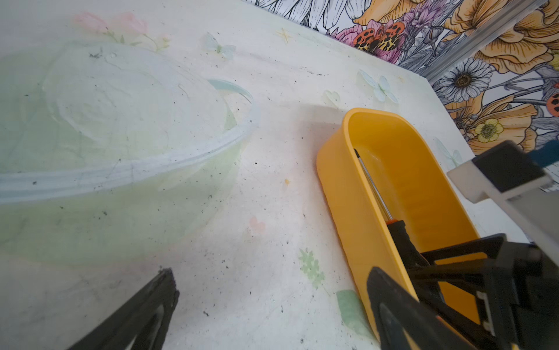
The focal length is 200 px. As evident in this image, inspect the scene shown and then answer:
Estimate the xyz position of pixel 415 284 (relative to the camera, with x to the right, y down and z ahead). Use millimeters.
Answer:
(140, 107, 194)

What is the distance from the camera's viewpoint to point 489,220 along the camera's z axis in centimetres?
43.8

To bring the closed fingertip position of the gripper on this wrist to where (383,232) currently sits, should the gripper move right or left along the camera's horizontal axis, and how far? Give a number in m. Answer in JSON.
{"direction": "right", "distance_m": 0.087}

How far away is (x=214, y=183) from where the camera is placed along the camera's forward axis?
6.99 inches

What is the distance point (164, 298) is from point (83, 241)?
82 millimetres

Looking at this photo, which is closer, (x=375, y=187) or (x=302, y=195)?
(x=302, y=195)

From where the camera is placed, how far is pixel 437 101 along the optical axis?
626mm

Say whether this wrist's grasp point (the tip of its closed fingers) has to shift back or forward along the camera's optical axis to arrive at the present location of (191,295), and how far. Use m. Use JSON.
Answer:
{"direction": "forward", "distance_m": 0.042}

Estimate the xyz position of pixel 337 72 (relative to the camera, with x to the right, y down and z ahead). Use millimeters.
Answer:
(125, -181, 386)

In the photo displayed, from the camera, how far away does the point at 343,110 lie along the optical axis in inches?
13.11

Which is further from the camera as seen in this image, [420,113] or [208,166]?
[420,113]

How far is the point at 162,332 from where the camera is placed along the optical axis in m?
0.084

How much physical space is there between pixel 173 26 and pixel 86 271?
0.248 m

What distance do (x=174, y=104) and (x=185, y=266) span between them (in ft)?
0.457

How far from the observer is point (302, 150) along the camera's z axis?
0.808 ft

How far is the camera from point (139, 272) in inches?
5.09

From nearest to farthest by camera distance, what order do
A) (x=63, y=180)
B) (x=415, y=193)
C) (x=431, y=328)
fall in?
(x=431, y=328) → (x=63, y=180) → (x=415, y=193)

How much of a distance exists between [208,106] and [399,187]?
0.284 m

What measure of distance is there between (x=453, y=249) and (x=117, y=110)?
353 mm

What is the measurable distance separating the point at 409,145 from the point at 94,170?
0.350 meters

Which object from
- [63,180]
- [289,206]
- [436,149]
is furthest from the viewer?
[436,149]

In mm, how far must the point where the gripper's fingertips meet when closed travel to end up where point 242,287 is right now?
73

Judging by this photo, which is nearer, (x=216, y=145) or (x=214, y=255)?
(x=214, y=255)

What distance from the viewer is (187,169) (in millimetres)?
172

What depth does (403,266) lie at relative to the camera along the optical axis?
14.8 centimetres

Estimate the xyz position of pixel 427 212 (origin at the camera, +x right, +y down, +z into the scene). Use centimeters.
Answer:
(20.8, 5.3, 26.5)

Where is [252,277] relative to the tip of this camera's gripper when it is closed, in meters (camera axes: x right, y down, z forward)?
(-0.018, 0.032, 0.065)
